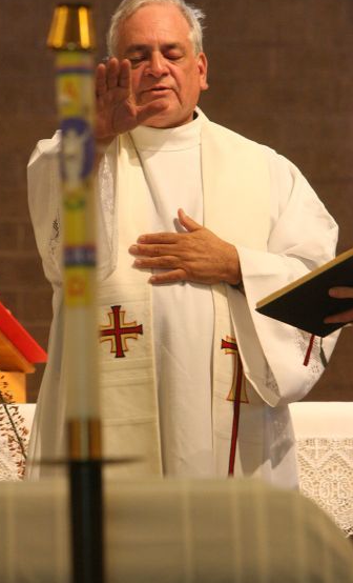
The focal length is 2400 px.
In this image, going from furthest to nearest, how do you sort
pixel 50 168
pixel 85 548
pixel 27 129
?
1. pixel 27 129
2. pixel 50 168
3. pixel 85 548

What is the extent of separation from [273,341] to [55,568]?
4.81 metres

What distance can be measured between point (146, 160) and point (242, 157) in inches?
25.4

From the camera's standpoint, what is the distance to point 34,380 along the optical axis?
16.3 metres

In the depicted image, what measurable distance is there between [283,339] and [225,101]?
9.76 metres

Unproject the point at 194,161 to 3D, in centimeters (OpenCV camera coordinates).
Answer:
(6, -42, 769)

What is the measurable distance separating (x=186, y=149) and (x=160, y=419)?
3.38 feet

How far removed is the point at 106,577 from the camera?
2.16 metres

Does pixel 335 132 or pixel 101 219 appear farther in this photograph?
pixel 335 132

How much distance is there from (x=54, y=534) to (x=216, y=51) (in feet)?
48.1

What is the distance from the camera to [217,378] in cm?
694

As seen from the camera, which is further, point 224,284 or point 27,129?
point 27,129

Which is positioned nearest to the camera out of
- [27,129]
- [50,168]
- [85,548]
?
[85,548]

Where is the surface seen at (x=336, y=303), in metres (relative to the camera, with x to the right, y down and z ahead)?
(0.46, 0.03, 6.95)

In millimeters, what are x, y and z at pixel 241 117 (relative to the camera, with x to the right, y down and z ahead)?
(453, -1219, 16825)

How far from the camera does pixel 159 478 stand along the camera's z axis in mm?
2473

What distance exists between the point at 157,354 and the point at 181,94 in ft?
2.78

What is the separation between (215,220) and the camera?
7.46 metres

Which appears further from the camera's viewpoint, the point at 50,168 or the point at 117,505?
the point at 50,168

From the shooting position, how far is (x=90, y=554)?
6.74 feet

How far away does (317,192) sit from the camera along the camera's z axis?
1680cm

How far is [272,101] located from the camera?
1687 centimetres

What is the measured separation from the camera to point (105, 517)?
2.23 meters
